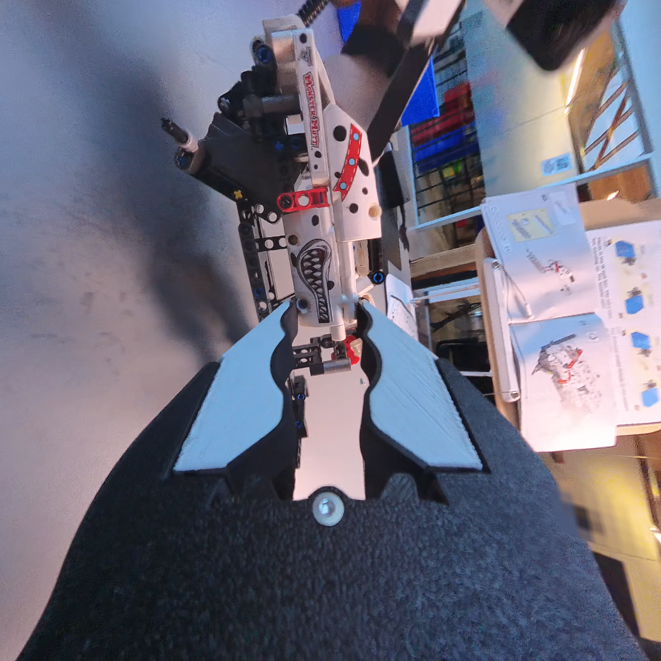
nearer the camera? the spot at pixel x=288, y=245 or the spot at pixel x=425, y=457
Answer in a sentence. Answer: The spot at pixel x=288, y=245 and the spot at pixel x=425, y=457 differ in depth, and the closer of them is the spot at pixel x=425, y=457.
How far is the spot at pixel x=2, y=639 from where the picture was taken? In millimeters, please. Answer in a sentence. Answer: The range from the camera to the spot at pixel x=2, y=639 is 95 mm.
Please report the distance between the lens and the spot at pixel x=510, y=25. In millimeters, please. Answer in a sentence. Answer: The distance between the lens and the spot at pixel x=510, y=25 is 185 mm.
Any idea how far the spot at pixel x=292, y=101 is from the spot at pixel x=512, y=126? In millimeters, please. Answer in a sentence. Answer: The spot at pixel x=292, y=101 and the spot at pixel x=512, y=126 are 4968 mm apart.
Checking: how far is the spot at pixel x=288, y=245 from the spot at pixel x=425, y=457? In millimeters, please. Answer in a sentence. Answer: Between the spot at pixel x=288, y=245 and the spot at pixel x=425, y=457, the distance is 107 mm.
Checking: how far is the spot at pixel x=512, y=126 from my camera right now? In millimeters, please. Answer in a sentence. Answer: The spot at pixel x=512, y=126 has a depth from the camera of 3629 mm.
